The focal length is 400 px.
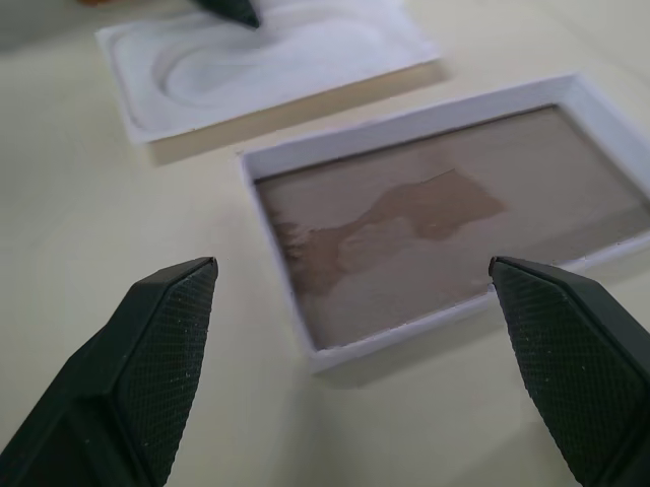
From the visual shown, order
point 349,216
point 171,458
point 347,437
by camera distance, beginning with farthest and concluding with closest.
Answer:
point 349,216, point 347,437, point 171,458

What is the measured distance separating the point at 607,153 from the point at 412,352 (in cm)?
15.2

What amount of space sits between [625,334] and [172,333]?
0.08 meters

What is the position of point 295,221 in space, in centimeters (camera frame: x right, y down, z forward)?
(-1.0, -0.9, 16.7)

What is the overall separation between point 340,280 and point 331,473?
0.06m

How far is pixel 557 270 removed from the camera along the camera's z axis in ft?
0.27

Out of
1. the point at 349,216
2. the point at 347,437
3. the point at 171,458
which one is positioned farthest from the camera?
the point at 349,216

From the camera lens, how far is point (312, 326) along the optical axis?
14.0cm

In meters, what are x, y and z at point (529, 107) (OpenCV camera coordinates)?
(0.110, -0.071, 0.208)

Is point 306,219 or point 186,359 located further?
point 306,219

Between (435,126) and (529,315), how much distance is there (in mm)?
134

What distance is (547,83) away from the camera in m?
0.20

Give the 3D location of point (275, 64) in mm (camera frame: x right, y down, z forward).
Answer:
(-24, -100, 223)

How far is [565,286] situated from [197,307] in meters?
0.07

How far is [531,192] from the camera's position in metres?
0.18

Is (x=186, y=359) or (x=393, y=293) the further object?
(x=393, y=293)

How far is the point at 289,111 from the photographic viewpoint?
207 millimetres

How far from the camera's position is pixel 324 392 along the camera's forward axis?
0.427ft

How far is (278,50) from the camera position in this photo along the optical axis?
22.9cm

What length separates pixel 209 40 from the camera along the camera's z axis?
0.755 feet

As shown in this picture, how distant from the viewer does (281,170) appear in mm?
180

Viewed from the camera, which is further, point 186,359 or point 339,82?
point 339,82

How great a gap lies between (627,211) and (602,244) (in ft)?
0.09
